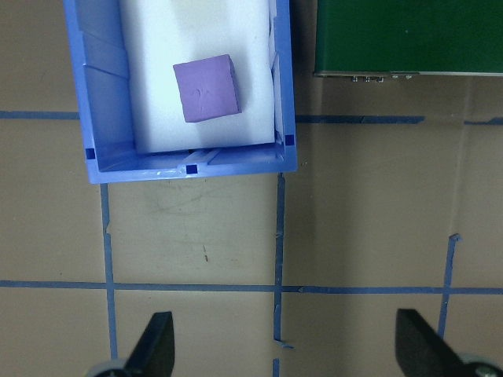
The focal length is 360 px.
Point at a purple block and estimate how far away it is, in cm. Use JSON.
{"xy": [207, 87], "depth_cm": 40.2}
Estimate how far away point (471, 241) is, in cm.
50.0
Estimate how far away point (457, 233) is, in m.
0.50
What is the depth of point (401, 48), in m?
0.38
